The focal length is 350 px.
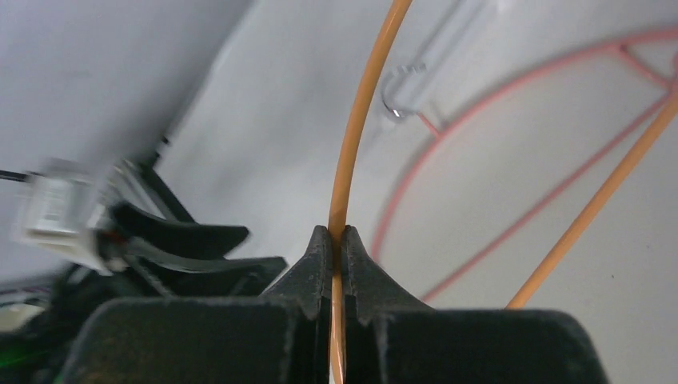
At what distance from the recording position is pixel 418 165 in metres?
0.371

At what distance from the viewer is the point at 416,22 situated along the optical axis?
382mm

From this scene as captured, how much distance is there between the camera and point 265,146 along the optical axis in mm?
459

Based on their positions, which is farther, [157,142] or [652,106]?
[157,142]

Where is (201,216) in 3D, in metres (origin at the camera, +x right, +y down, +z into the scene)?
(-0.206, 0.035, 0.502)

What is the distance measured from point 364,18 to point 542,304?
0.361 metres

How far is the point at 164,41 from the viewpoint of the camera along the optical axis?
0.508 metres

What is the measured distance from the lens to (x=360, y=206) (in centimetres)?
39.7

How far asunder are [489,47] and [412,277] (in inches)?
9.84

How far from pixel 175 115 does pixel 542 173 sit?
20.37 inches

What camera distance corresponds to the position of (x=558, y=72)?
12.63 inches

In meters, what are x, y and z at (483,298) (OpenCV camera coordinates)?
(0.138, 0.104, 0.336)

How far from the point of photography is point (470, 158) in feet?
1.148

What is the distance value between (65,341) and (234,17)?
507 millimetres

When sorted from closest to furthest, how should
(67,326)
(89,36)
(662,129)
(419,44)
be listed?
(67,326), (662,129), (419,44), (89,36)

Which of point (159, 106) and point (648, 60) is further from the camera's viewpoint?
point (159, 106)

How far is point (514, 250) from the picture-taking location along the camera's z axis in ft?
1.075
